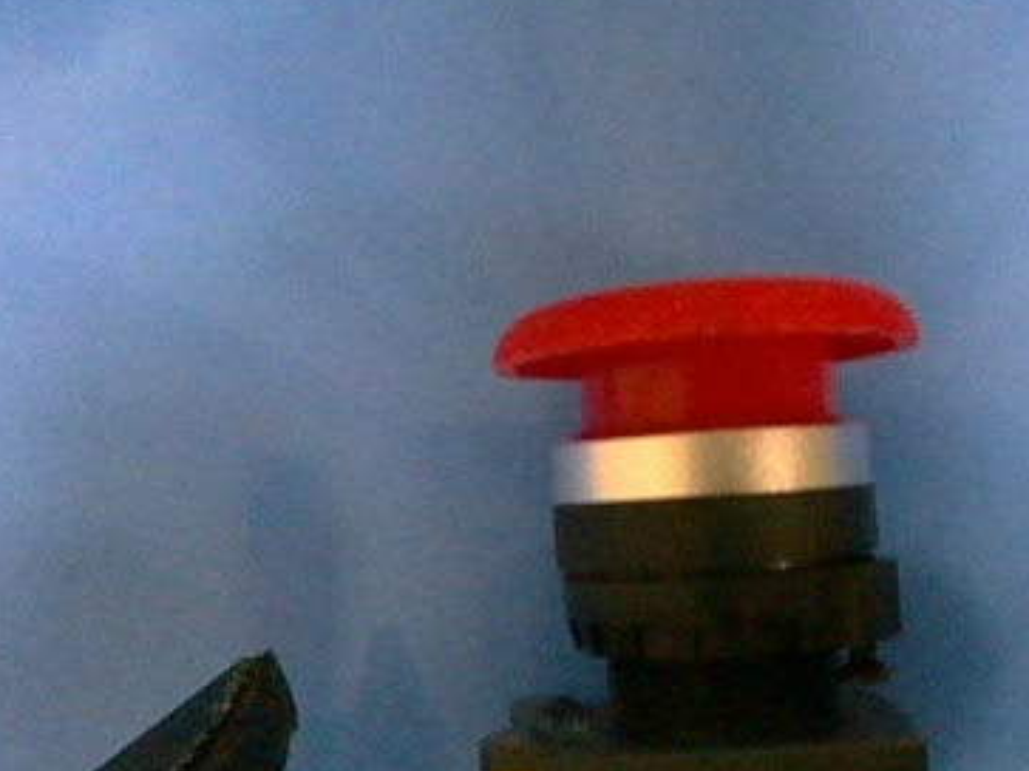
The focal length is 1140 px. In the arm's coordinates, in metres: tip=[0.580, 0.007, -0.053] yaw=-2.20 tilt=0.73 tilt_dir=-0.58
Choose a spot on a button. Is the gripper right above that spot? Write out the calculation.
Button: pixel (710, 446)
Spot straight below the gripper: (725, 668)
Offset right in the image ≈ -0.002 m
Offset up in the image ≈ 0.018 m
Image right, in the arm's axes = (cos(yaw), sin(yaw)) = (cos(-2.20), sin(-2.20)) = (-0.589, -0.808)
Image up, in the arm's axes = (-sin(yaw), cos(yaw)) = (0.808, -0.589)
Move = offset right · image right + offset up · image up = -0.002 · (-0.589, -0.808) + 0.018 · (0.808, -0.589) = (0.016, -0.009) m
Goal = tip + move = (0.580, 0.007) + (0.016, -0.009) = (0.596, -0.002) m
Distance to move = √(0.016² + (-0.009)²) = 0.018 m
Lined up (within 0.02 m)? 0.018 < 0.02, so yes
